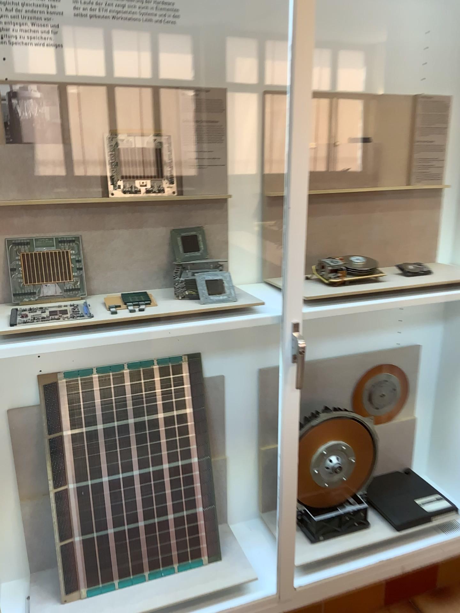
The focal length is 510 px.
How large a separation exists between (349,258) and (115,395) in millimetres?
920

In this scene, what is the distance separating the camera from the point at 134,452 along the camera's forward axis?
5.51 ft

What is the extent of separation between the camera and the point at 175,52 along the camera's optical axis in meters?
1.48

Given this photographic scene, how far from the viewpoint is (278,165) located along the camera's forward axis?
5.45ft

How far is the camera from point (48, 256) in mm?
1454

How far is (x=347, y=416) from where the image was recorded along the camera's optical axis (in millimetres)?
1868

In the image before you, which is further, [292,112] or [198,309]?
[198,309]

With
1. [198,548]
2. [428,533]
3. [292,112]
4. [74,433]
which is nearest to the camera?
[292,112]

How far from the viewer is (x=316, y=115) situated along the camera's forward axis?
1684 mm

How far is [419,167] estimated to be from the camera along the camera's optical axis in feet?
6.01

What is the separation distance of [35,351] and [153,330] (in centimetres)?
30

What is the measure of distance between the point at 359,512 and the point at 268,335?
2.42ft

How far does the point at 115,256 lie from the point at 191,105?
0.50m

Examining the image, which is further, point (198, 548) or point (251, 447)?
point (251, 447)

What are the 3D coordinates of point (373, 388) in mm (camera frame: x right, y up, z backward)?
(576, -351, -2041)

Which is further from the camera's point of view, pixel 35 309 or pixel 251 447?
pixel 251 447

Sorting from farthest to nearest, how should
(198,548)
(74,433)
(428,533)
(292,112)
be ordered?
(428,533) → (198,548) → (74,433) → (292,112)

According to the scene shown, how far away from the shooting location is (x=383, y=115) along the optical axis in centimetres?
175

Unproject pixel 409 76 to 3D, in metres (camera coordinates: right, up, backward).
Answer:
(0.62, 0.76, -1.75)

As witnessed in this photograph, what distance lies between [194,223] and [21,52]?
65cm

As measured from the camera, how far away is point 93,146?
4.75 ft

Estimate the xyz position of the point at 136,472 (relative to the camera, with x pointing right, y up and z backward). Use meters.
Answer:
(-0.30, -0.56, -1.68)

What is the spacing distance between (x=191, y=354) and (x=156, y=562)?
69 centimetres
